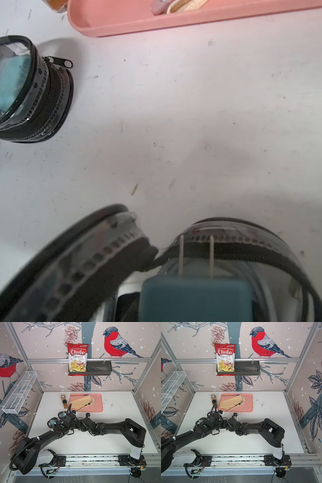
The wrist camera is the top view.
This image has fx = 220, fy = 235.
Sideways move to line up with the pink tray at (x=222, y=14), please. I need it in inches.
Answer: 0.7 inches to the right
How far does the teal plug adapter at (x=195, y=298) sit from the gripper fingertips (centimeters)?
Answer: 2.3 centimeters
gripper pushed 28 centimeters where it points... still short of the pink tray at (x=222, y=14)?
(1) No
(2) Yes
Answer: (1) No
